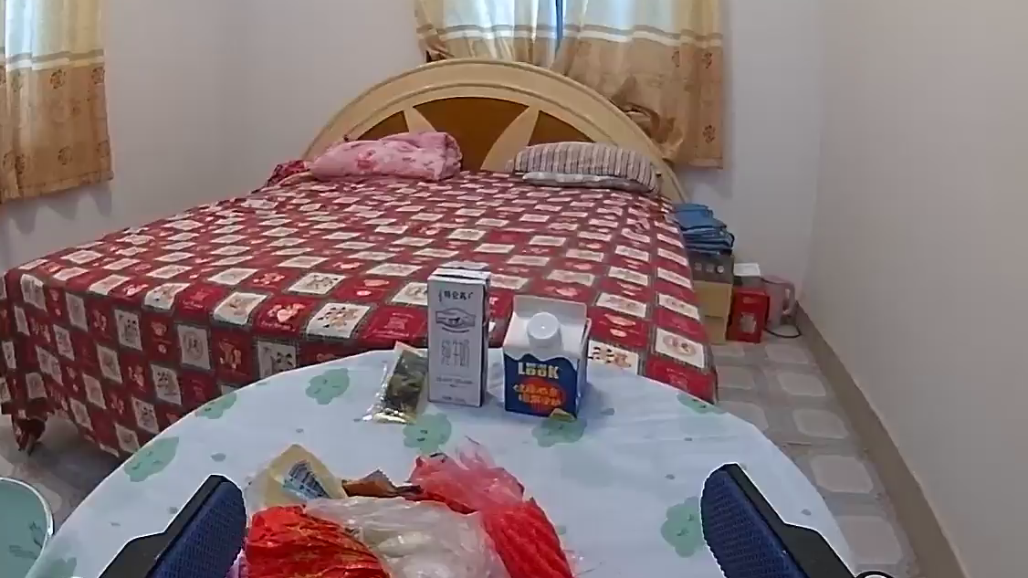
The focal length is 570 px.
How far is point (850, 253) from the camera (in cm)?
179.2
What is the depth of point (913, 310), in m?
1.251
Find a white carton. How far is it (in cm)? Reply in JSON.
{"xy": [462, 284], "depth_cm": 52.1}
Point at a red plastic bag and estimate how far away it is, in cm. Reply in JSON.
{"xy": [466, 482], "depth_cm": 33.3}
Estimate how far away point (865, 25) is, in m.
1.486
